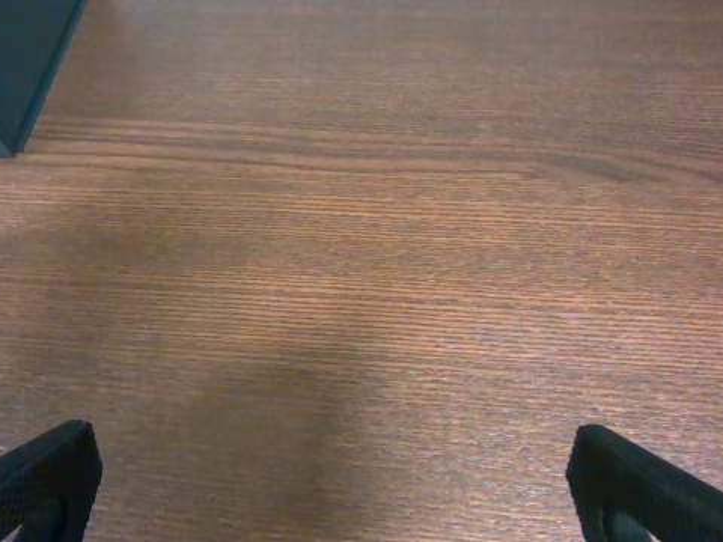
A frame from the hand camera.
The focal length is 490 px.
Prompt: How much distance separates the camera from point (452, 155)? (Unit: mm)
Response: roughly 255 millimetres

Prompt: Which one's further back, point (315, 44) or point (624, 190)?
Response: point (315, 44)

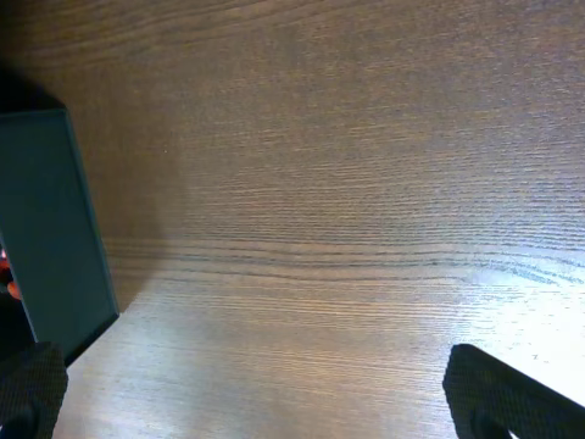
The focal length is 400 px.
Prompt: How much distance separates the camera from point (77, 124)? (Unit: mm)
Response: roughly 279 millimetres

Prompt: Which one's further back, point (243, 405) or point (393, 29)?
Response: point (243, 405)

